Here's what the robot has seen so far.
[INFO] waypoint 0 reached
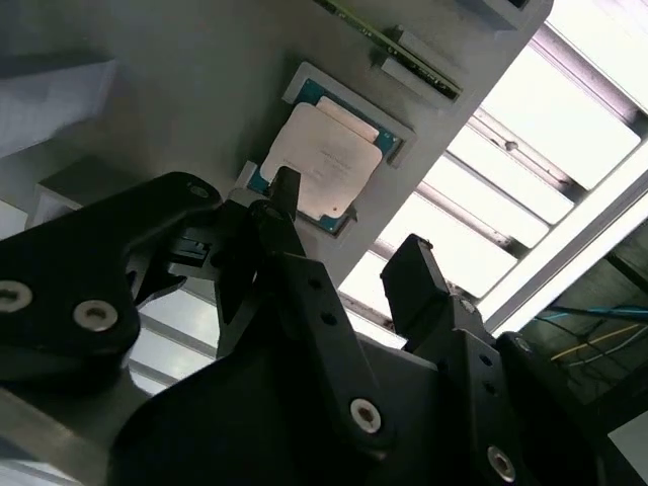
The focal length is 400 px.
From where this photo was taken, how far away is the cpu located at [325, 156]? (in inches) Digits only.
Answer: 6.7
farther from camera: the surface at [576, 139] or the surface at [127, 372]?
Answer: surface at [576, 139]
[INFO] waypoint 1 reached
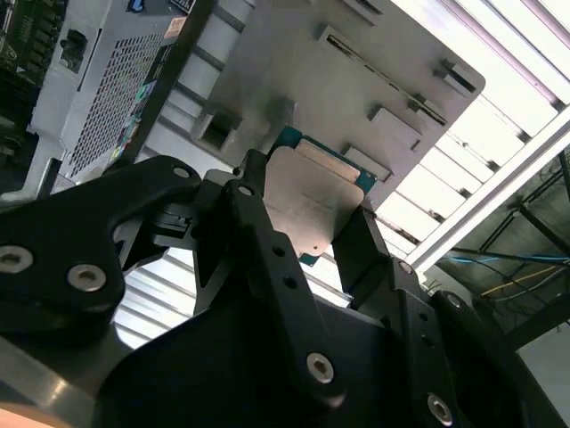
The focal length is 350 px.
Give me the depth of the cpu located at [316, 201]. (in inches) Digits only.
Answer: 5.7
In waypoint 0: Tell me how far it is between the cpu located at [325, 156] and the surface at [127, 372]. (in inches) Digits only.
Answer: 4.9
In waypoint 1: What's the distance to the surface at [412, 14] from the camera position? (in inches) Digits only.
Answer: 12.1
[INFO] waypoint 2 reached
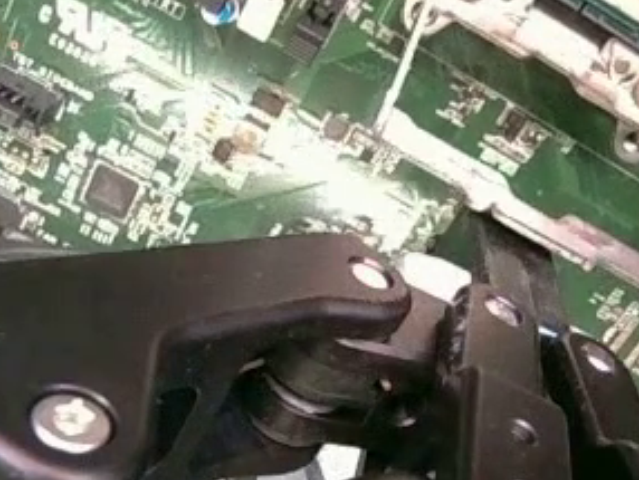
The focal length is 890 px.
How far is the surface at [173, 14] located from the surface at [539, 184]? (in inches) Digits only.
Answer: 3.6
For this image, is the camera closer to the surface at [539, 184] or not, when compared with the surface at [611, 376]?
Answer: No
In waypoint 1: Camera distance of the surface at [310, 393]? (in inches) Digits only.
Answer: 2.2
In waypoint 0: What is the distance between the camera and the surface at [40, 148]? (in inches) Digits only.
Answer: 7.3
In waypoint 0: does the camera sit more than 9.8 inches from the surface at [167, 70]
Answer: No
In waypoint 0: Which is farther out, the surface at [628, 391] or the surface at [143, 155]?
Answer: surface at [628, 391]
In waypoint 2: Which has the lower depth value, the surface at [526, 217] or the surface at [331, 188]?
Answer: surface at [526, 217]
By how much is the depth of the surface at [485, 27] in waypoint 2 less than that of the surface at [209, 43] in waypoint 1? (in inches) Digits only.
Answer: 5.3
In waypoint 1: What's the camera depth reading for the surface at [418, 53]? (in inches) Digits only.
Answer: 12.6
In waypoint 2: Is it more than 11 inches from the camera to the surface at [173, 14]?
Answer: No
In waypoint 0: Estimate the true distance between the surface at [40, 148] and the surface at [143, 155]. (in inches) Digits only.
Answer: 1.9
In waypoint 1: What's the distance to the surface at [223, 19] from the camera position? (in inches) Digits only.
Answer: 12.4
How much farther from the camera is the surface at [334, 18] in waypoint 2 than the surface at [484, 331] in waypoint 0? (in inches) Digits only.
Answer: 3.2
